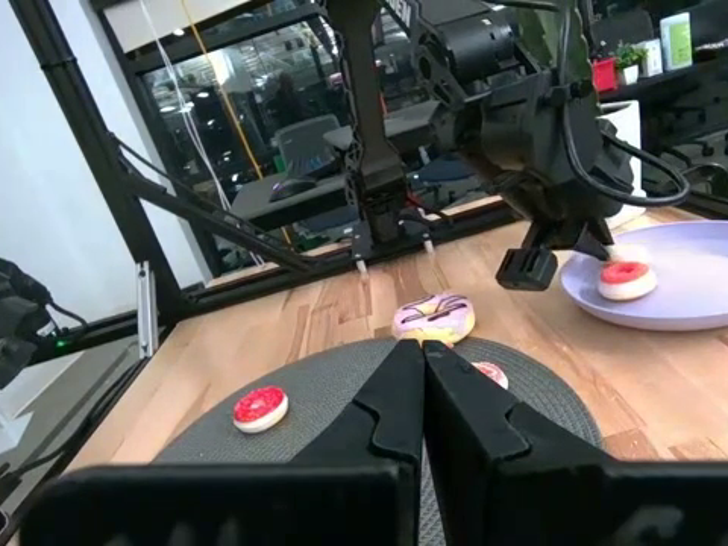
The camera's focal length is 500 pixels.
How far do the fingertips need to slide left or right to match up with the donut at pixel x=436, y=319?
Around 4.3 cm to the right.
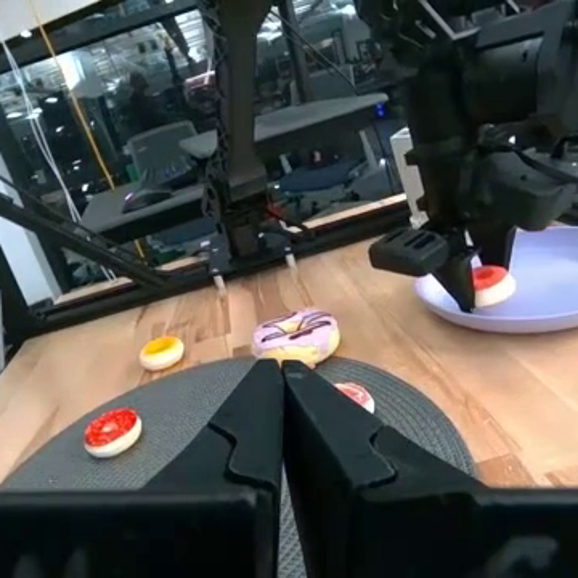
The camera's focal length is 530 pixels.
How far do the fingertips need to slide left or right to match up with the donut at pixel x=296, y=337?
Around 4.3 cm to the right.
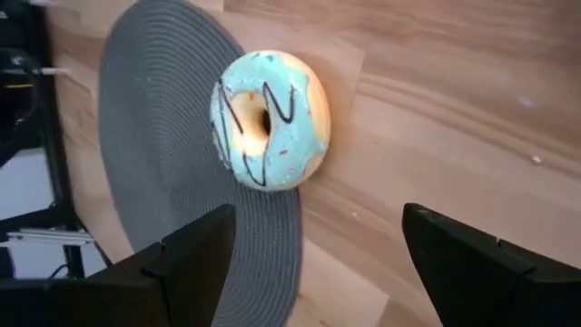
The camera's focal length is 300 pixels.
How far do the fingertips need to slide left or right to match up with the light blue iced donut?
Around 2.5 cm to the left.
